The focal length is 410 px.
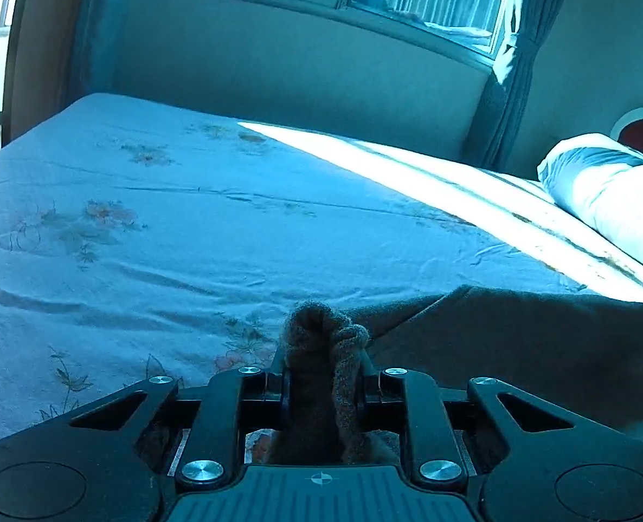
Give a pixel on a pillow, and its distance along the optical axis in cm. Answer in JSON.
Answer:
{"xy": [631, 202], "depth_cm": 81.5}

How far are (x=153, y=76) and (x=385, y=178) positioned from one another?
960 millimetres

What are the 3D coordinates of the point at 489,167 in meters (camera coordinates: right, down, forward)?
(0.755, -0.420, 1.686)

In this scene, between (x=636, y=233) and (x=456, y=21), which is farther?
(x=456, y=21)

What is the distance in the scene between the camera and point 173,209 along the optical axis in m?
0.435

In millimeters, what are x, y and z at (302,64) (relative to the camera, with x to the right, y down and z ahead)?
(-71, -719, 1364)

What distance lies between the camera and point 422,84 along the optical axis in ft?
5.060

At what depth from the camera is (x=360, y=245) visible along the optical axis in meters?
0.467

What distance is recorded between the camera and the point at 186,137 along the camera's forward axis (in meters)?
0.721

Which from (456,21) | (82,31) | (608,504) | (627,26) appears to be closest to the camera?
(608,504)

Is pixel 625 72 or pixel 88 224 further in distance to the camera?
pixel 625 72

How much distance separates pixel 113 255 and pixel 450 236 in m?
0.440

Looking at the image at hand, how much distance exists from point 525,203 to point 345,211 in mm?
636

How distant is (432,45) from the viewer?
1496mm

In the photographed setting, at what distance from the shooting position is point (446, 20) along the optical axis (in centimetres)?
176.5

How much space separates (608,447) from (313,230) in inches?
16.71

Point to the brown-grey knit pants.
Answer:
(539, 343)

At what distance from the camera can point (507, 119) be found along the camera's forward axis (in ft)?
5.250

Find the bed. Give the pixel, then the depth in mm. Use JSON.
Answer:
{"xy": [214, 218], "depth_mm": 438}

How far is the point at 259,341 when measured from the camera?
0.938 ft
